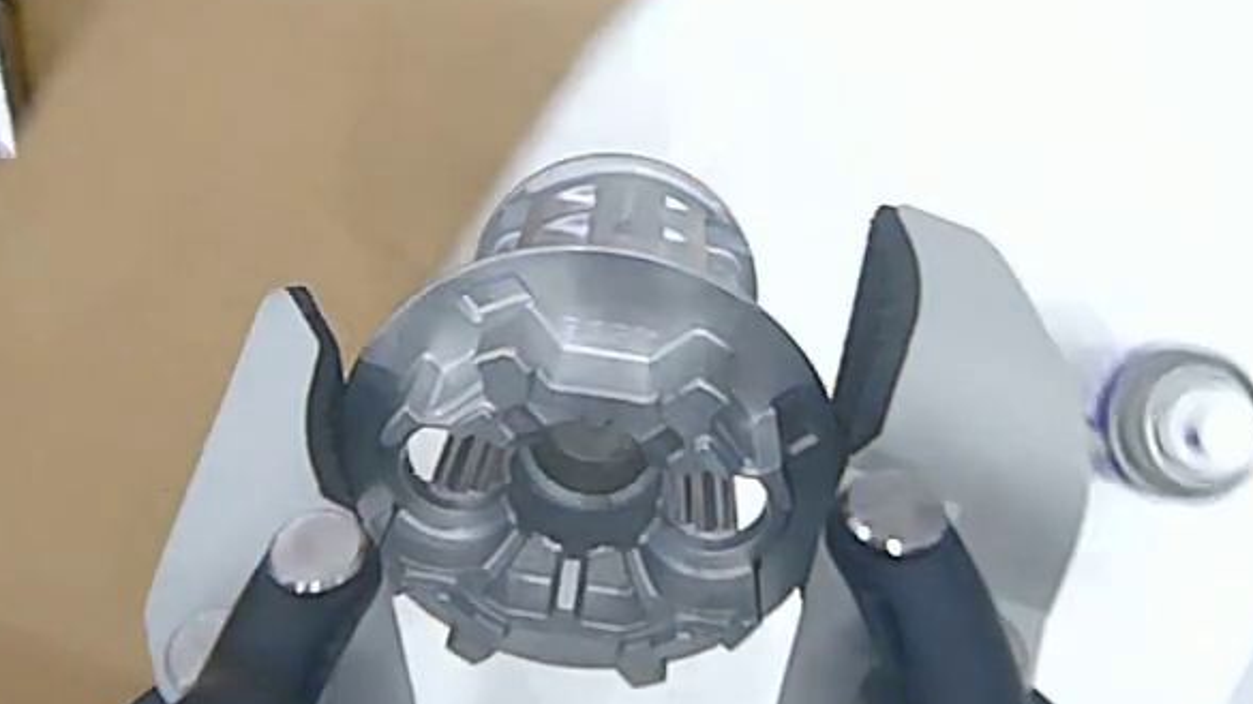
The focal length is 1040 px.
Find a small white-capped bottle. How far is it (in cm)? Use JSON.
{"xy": [1181, 418], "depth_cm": 26.7}
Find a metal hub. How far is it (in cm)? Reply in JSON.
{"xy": [581, 510], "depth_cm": 11.9}
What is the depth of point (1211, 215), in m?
0.375
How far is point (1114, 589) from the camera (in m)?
0.372
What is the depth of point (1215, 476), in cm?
26.4
